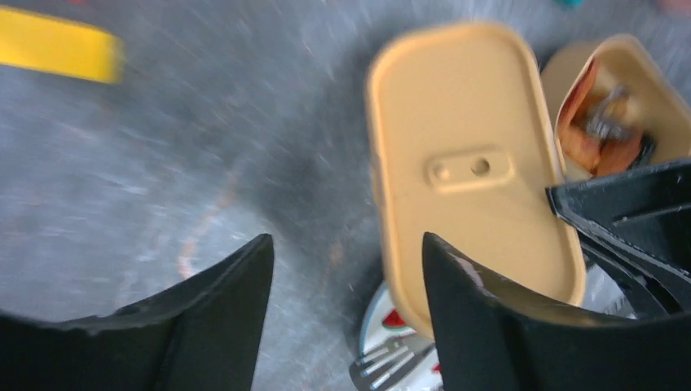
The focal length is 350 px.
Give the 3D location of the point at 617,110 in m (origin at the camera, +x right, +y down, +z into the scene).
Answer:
(0.242, -0.079, 0.318)

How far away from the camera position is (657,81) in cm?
29.6

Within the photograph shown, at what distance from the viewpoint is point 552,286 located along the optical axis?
0.178 m

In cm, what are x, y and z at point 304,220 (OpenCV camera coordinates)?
(-3.6, 1.8, 27.4)

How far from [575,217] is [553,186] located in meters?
0.019

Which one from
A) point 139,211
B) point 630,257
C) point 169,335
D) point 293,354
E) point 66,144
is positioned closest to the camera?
point 169,335

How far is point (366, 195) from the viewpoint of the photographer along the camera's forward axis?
0.937ft

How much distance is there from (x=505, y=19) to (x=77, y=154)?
1.043 ft

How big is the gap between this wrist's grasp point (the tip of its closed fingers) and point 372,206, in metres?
0.144

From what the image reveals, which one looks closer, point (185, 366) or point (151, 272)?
point (185, 366)

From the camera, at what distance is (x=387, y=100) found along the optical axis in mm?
205

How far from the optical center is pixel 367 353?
32.4 cm

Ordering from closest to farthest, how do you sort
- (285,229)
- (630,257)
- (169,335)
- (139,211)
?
(169,335)
(630,257)
(139,211)
(285,229)

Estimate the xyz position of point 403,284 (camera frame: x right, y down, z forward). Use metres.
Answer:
(0.028, 0.047, 0.187)

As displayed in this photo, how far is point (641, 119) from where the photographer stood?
35.1cm

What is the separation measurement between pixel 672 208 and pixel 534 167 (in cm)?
7.2

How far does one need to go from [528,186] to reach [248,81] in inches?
7.12

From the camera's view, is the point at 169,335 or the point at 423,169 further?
the point at 423,169

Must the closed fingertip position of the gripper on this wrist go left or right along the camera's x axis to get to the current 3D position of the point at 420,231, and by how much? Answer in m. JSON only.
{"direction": "right", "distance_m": 0.040}

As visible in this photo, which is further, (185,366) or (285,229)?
(285,229)

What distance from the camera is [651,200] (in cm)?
18.2

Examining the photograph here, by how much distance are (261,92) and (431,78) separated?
0.362ft

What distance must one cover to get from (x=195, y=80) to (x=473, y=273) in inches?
7.95

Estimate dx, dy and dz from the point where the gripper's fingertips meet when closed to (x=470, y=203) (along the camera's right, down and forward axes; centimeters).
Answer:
(6.6, -1.5, 4.0)

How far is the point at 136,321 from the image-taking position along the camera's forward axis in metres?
0.062

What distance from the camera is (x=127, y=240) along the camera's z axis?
0.235 meters

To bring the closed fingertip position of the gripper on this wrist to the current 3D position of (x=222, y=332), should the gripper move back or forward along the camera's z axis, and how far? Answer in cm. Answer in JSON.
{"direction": "back", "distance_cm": 6.1}
